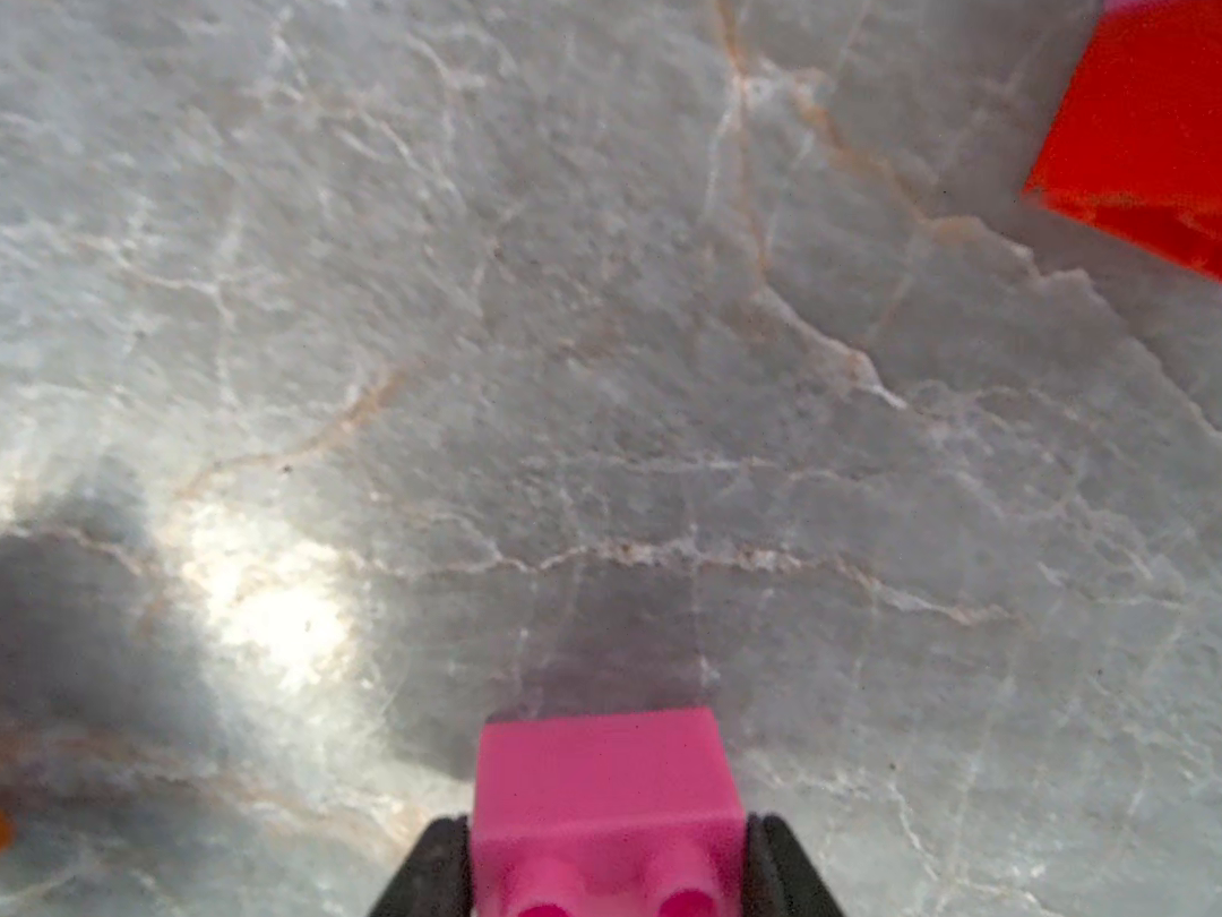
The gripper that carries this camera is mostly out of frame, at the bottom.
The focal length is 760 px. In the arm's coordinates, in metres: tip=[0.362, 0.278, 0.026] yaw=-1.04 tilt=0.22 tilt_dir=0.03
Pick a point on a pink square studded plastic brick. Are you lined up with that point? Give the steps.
Pink square studded plastic brick: at (608, 892)
Going straight down, the gripper lands at: (605, 869)
Error right in the image ≈ 0.000 m
Error up in the image ≈ 0.001 m
Image right, in the arm's axes = (cos(yaw), sin(yaw)) = (cos(-1.04), sin(-1.04)) = (0.506, -0.862)
Image up, in the arm's axes = (-sin(yaw), cos(yaw)) = (0.862, 0.506)
Move = error right * image right + error up * image up = 0.000 * (0.506, -0.862) + 0.001 * (0.862, 0.506) = (0.001, 0.001) m
Goal = tip + move = (0.362, 0.278) + (0.001, 0.001) = (0.363, 0.279) m
Length of the move = sqrt(0.001^2 + 0.001^2) = 0.001 m
Lined up (within 0.02 m)? 0.001 < 0.02, so yes
